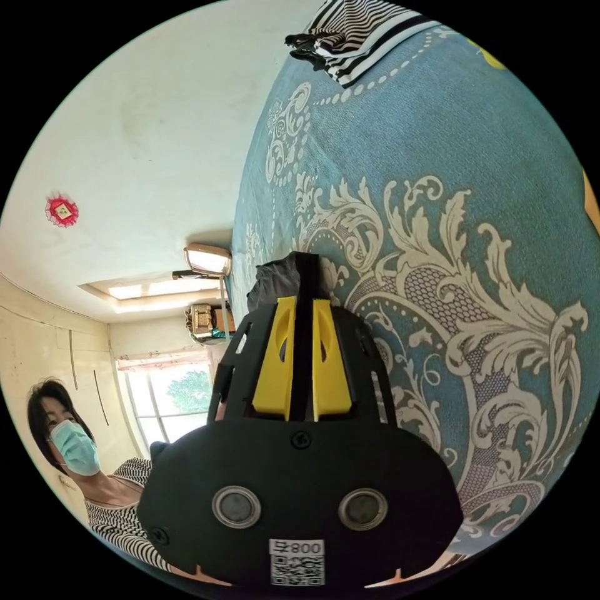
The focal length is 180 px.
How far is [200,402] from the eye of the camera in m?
2.88

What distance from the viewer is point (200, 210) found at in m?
0.76

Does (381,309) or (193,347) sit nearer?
(381,309)

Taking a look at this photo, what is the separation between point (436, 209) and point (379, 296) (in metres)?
0.07

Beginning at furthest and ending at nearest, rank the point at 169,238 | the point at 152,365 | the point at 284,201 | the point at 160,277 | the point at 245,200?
1. the point at 152,365
2. the point at 160,277
3. the point at 169,238
4. the point at 245,200
5. the point at 284,201

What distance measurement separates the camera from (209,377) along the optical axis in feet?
9.81

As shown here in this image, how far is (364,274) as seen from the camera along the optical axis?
0.430 feet

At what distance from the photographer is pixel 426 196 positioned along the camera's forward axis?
75 millimetres

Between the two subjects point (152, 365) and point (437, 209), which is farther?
point (152, 365)

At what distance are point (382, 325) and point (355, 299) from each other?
3.4 centimetres

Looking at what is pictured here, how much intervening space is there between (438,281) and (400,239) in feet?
0.12

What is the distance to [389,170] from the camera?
9.2 cm

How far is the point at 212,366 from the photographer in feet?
9.65

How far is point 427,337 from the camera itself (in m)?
0.09

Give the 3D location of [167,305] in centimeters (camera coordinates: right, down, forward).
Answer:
(-203.6, 1.9, 217.4)

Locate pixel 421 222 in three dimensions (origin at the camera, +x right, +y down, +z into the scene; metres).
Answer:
(0.069, -0.048, 0.082)

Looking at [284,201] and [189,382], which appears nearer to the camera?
[284,201]

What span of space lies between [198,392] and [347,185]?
396.1 centimetres

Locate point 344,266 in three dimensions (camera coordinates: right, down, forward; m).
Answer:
(0.037, -0.034, 0.153)

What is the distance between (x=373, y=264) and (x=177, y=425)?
447.3 centimetres

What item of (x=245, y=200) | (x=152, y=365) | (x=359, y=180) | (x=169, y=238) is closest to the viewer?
(x=359, y=180)

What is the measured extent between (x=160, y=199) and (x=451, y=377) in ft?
3.50

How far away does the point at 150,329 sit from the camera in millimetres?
2567
